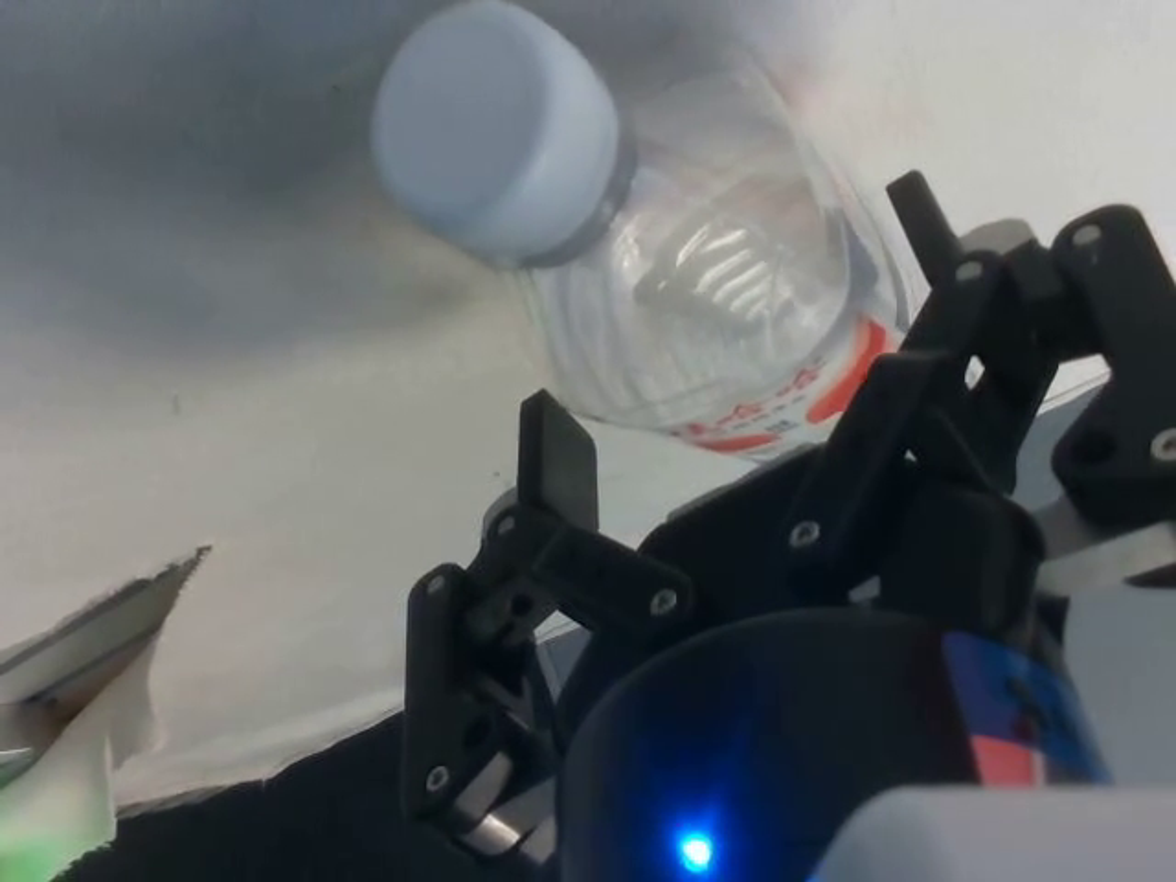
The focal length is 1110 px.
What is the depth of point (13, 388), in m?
0.234
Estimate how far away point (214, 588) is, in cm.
40.7
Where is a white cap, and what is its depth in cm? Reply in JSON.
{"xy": [497, 127], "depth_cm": 14.5}
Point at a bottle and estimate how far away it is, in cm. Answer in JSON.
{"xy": [708, 280], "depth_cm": 17.9}
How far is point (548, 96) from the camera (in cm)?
14.4
